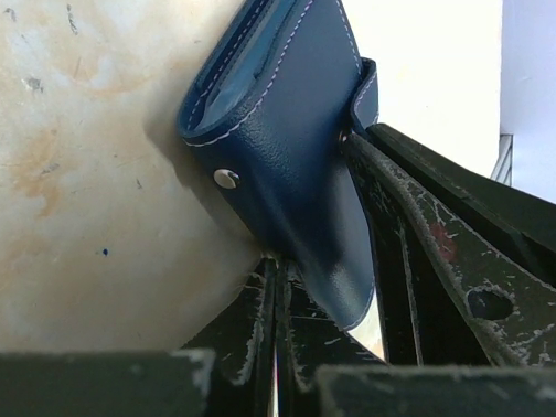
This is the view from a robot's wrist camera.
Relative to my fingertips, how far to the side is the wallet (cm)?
Right 0.3 centimeters.
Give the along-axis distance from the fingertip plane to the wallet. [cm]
2.1 centimeters.
